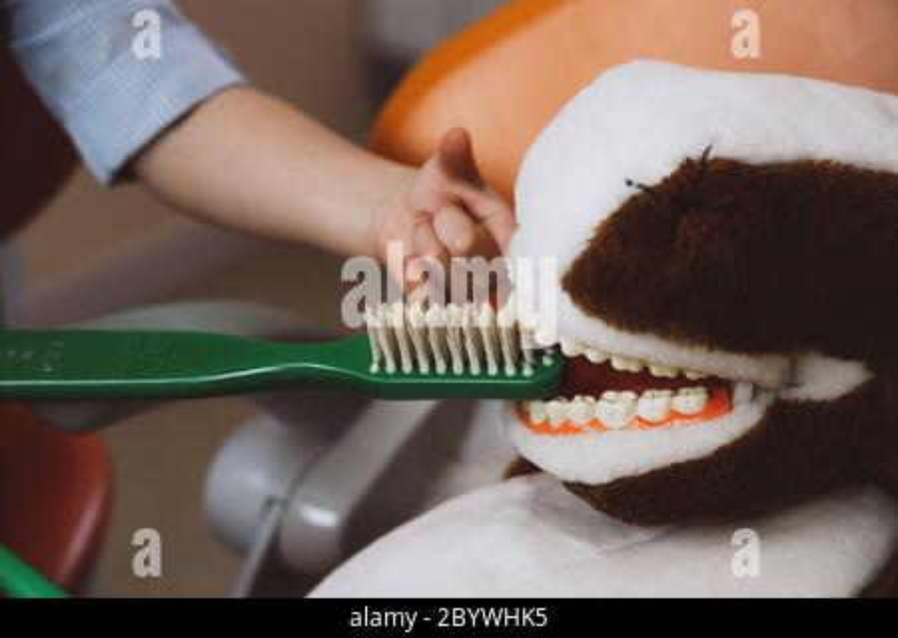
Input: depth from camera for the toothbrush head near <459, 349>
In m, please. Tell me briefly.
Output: Around 1.076 metres.
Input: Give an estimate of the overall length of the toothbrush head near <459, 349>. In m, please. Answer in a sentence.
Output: It measures roughly 0.106 metres.
